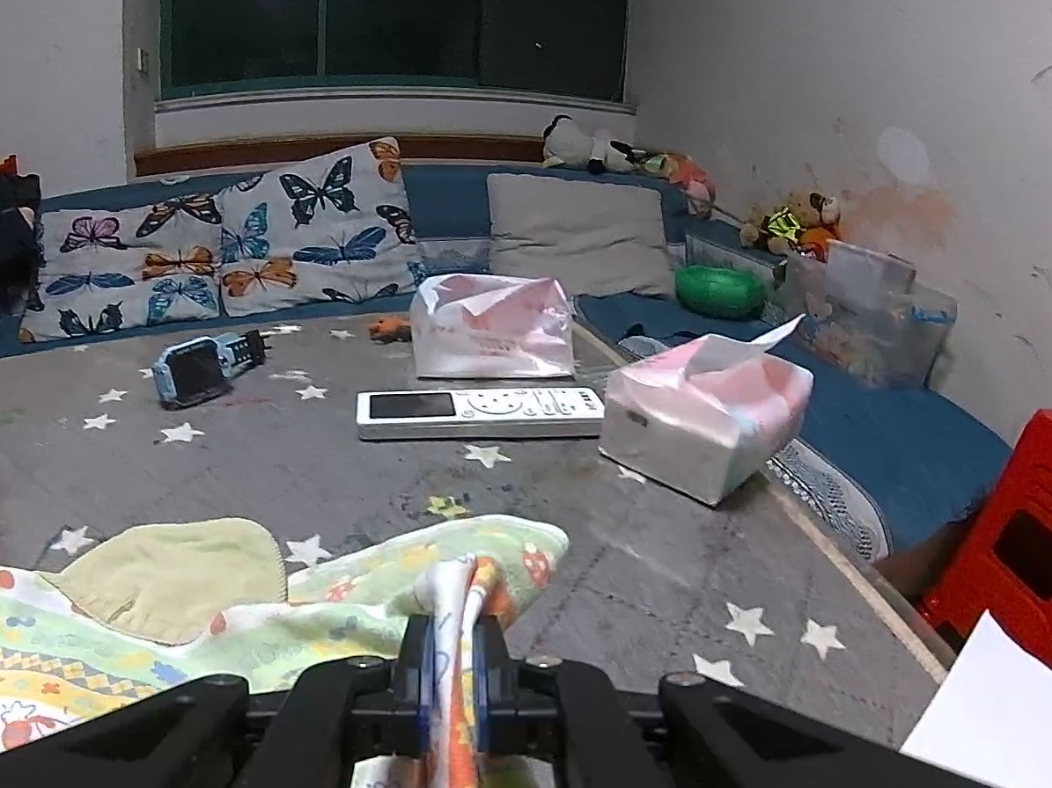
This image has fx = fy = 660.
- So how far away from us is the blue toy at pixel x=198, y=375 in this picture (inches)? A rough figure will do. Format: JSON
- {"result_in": 17}
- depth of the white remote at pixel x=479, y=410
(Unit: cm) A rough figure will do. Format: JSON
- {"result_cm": 40}
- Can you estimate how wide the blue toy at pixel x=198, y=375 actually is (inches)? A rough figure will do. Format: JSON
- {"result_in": 2}
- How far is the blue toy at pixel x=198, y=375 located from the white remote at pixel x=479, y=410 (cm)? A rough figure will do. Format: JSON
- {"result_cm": 20}
